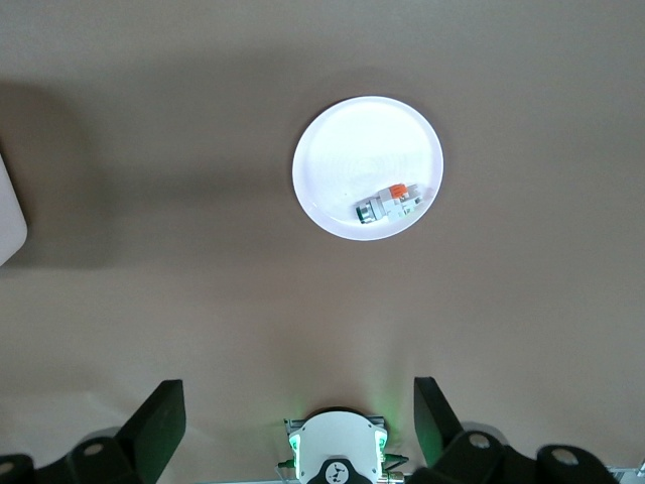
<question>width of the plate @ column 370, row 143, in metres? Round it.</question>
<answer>0.19 metres</answer>
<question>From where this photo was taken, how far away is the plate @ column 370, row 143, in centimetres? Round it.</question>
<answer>48 centimetres</answer>
